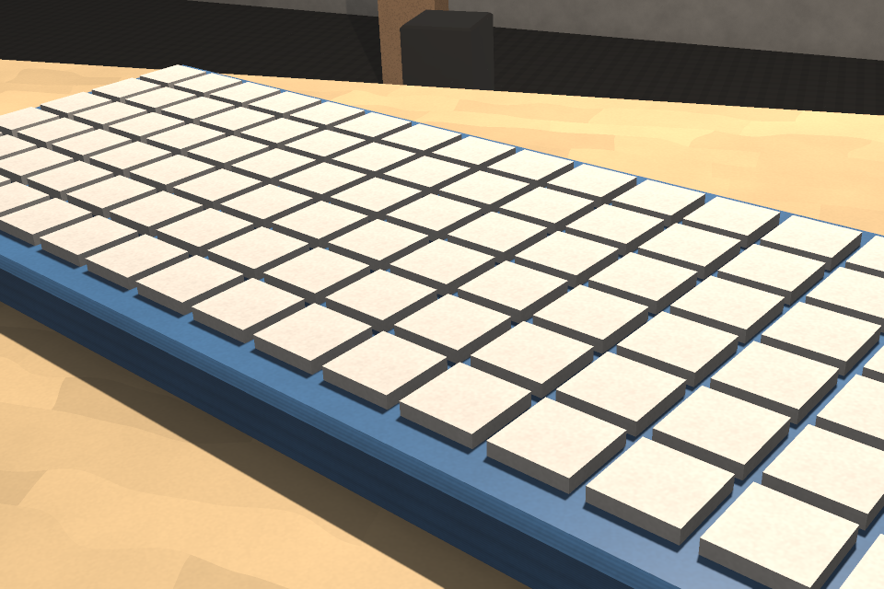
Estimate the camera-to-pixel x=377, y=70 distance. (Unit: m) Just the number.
2.613
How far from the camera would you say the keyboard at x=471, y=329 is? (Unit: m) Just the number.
0.206
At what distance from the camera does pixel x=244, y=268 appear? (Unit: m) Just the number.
0.236
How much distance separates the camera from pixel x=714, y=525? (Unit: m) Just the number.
0.153
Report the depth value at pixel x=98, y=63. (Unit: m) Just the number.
2.767
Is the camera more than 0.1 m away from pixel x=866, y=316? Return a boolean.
True
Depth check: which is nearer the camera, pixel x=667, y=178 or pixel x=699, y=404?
pixel x=699, y=404
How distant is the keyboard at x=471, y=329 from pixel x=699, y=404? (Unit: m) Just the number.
0.047
